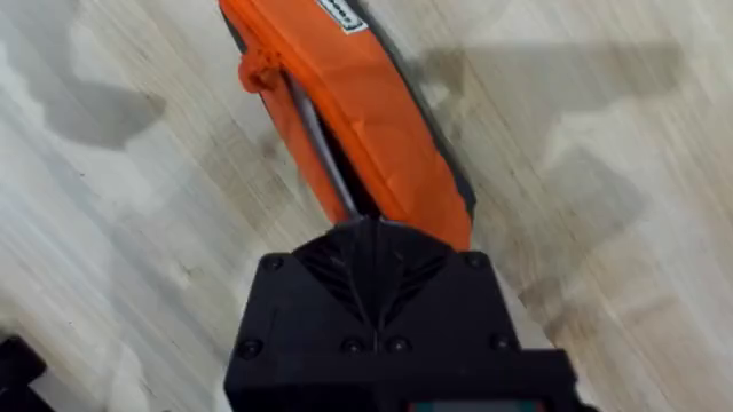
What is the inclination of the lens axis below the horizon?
~70°

